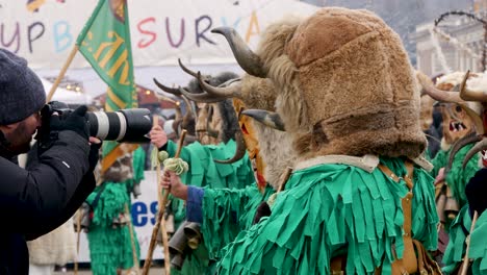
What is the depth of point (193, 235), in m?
10.248
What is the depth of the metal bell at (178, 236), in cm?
1044.4
